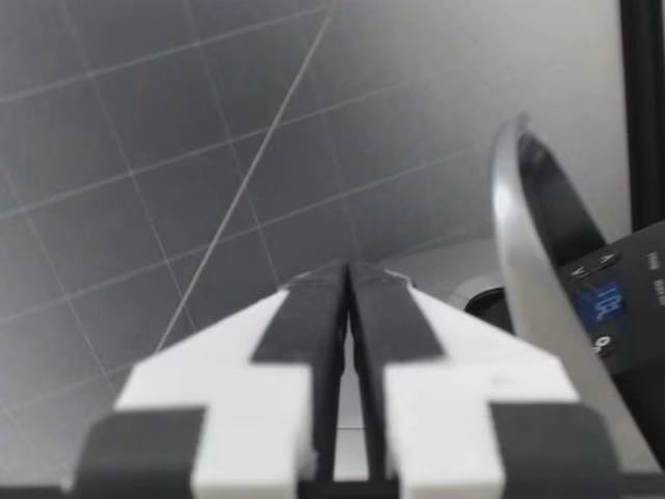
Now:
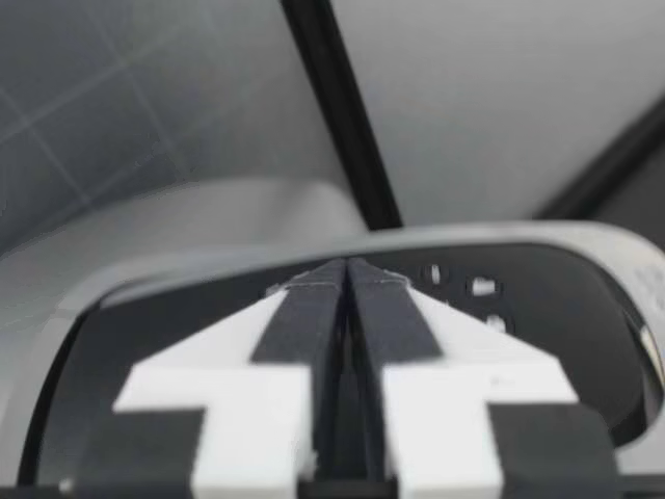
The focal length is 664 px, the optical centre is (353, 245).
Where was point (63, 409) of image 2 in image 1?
hidden
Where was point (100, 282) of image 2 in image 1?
[489, 278]
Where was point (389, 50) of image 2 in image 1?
out of view
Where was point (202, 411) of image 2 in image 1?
on the gripper
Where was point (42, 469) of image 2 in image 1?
hidden
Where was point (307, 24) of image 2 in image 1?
[648, 139]
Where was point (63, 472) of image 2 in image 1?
hidden
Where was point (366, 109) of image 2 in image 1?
out of view
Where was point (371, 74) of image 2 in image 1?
out of view
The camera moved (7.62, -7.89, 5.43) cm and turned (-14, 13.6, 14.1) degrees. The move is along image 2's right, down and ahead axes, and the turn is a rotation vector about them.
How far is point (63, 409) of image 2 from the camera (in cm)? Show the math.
Same point in image 1: hidden, so can't triangulate
Depth ≈ 20.0 cm
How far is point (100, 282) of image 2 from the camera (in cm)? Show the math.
Same point in image 1: (489, 278)
Lens distortion: small
Corrected for the turn = (489, 278) rotated by (14, -13.6, -14.1) degrees = (315, 101)
Parallax in x = 315 − 100 = 215 px
Pixels from centre = 315 − 353 = -38 px
Depth = (focal length × move right − pixels from centre × move ahead) / parallax = (664 × 7.62 − (-38) × 5.43) / 215 = (5059.68 − (-206.34)) / 215 = 5266.02 / 215 = 24.5 cm
